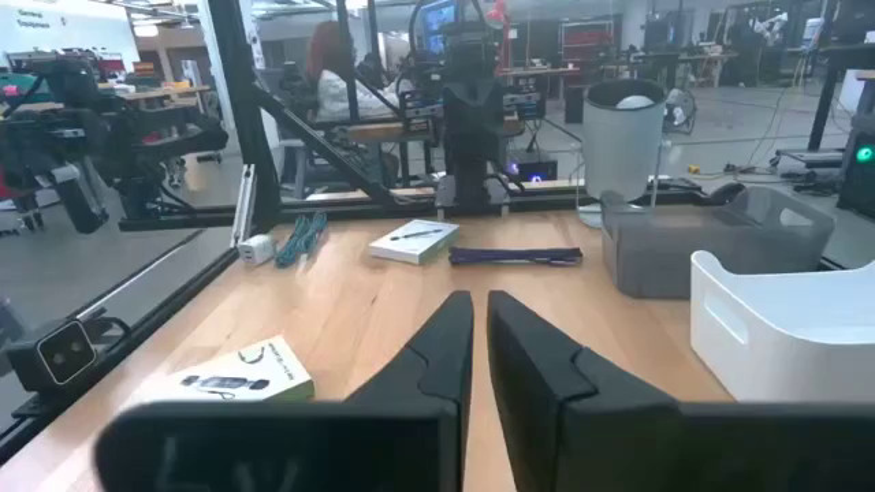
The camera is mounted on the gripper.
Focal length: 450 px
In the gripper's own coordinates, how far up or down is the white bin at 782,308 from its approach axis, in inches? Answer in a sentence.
The up/down offset of the white bin at 782,308 from the tool axis, in the gripper frame, is 5.1 in down.
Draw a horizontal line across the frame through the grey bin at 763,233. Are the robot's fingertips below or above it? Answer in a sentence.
In the frame, the robot's fingertips are below the grey bin at 763,233.
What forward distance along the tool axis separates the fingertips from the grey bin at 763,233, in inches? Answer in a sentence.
Measured along the approach axis, the fingertips are short of the grey bin at 763,233 by 11.8 in.
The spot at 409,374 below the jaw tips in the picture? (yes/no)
Yes.
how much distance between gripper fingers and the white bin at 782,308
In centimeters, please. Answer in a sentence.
Measured at the fingertips, my distance to the white bin at 782,308 is 39.9 cm.
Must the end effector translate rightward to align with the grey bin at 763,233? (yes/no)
yes
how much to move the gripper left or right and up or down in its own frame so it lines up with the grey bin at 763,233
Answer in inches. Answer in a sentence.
The in-plane displacement from the gripper axis to the grey bin at 763,233 amounts to 11.9 in right and 3.1 in down.
